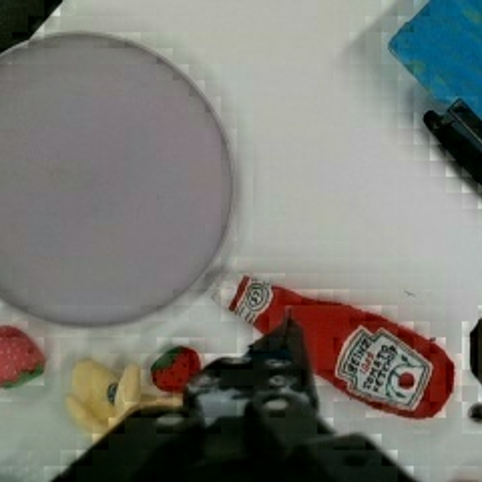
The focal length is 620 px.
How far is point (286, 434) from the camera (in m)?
0.099
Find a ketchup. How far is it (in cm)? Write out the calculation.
Position in the image: (374, 358)
Edges: (223, 284), (448, 396)
Size in pixels = sqrt((448 - 223)^2 + (396 - 284)^2) = 251 px
Actual size: about 20.6 cm
Distance = focal length * actual size / size in pixels = 620 * 20.6 / 251 = 50.9 cm
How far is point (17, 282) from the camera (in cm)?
49.1
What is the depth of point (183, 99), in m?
0.503
